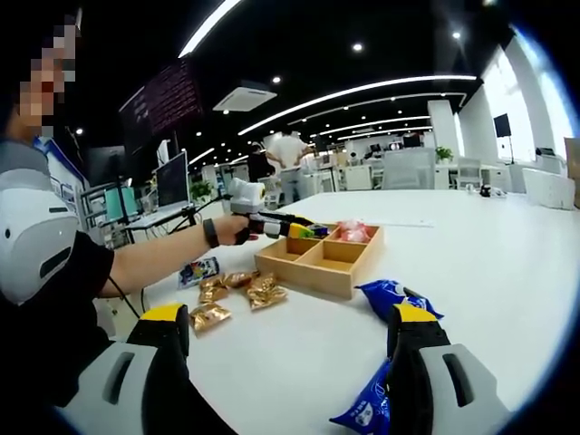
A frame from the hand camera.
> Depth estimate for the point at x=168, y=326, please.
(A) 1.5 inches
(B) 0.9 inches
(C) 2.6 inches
(C) 2.6 inches
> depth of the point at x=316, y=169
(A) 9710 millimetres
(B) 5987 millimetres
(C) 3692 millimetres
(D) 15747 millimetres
(C) 3692 millimetres
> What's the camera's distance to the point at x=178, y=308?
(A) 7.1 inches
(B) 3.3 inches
(B) 3.3 inches
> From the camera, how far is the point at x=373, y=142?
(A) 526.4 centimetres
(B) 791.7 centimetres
(A) 526.4 centimetres
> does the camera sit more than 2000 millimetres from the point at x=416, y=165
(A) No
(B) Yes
(A) No
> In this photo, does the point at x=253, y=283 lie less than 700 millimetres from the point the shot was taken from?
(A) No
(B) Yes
(B) Yes
